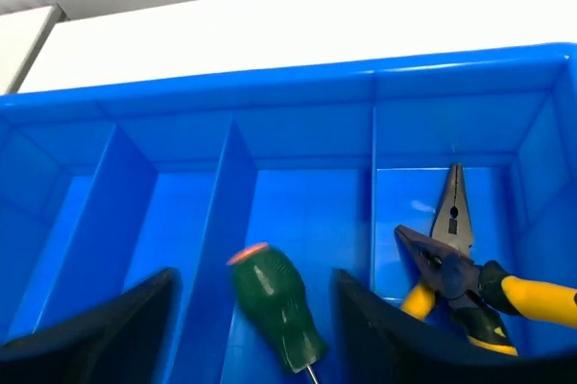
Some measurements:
**Looking at this photo, which direction (right or left) should the gripper shift to line up with the blue rectangular plastic bin located at (95, 187)?**
Left.

**The blue rectangular plastic bin located at (95, 187) stays where it is. Does the stubby green-handled screwdriver located at (271, 292) need to be moved left or right to reach it?**
Left.

**do the fingertips overshoot the blue rectangular plastic bin located at (95, 187) when the gripper goes 20 cm forward? Answer yes or no.**
Yes.

**Image-space vertical direction of the blue rectangular plastic bin located at (95, 187) relative to the stubby green-handled screwdriver located at (271, 292): up or down?**
Up.

